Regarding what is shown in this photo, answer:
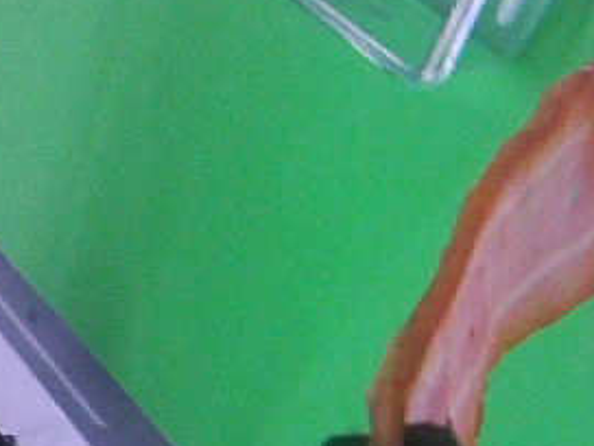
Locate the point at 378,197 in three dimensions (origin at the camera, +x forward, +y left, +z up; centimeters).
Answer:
(35.2, -2.7, 0.8)

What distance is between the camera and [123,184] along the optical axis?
44.1 centimetres

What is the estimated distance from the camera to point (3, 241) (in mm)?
505

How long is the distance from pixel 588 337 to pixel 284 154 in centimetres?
12.8

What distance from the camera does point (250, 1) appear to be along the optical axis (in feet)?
1.256

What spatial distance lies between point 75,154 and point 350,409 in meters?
0.170

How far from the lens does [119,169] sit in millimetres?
442

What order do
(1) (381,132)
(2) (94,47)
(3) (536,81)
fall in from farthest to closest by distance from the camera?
1. (2) (94,47)
2. (1) (381,132)
3. (3) (536,81)

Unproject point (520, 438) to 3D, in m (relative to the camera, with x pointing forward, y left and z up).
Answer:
(0.322, -0.067, -0.064)

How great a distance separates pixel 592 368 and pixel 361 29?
114 millimetres

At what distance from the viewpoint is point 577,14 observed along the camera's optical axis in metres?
0.297

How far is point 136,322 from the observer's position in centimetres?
44.6

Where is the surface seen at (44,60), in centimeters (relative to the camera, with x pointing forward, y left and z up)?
(46.9, 10.6, 6.8)

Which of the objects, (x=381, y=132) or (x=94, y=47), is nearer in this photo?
(x=381, y=132)

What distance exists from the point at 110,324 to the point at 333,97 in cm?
15.6

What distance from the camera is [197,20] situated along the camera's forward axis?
1.319 ft

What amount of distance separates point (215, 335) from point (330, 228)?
0.244 feet

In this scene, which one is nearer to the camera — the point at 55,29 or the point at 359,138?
the point at 359,138

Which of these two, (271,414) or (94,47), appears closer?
(271,414)

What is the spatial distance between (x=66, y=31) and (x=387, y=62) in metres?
0.213

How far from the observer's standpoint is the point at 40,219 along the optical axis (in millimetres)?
483

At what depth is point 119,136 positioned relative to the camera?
0.440m

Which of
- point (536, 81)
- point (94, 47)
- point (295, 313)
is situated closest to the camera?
point (536, 81)
